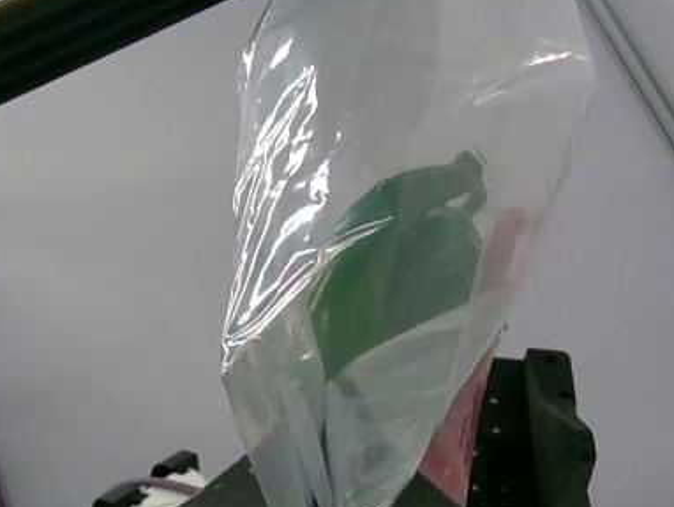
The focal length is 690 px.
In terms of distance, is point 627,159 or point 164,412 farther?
point 627,159

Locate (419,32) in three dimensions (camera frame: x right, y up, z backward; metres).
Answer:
(0.014, 0.038, -0.121)

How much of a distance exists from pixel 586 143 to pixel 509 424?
27.41 inches

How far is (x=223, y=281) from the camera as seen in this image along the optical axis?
0.879 metres

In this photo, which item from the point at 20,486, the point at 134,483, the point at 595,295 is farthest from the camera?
the point at 595,295

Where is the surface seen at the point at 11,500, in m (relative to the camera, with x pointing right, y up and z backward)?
(-0.399, -0.303, -0.828)

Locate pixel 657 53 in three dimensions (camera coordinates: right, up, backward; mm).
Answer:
(427, 265, -929)

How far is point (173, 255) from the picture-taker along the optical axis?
88.2cm

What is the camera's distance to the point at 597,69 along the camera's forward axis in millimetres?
956

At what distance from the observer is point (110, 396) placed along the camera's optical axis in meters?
0.854

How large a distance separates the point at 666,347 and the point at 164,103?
2.406 ft

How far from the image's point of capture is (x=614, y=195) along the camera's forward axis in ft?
3.052

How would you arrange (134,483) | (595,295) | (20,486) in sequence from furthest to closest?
(595,295), (20,486), (134,483)

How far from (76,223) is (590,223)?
2.198 ft

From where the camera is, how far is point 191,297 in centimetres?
87.5

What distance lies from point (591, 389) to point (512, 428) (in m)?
0.617

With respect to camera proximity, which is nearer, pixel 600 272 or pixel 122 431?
pixel 122 431

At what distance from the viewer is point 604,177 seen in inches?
36.72

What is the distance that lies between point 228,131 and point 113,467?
44.8 centimetres

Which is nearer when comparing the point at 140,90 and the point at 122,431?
the point at 122,431

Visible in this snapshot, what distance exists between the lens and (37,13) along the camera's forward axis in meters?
3.213

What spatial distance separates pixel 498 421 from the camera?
0.337 metres

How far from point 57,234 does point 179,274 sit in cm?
16.4
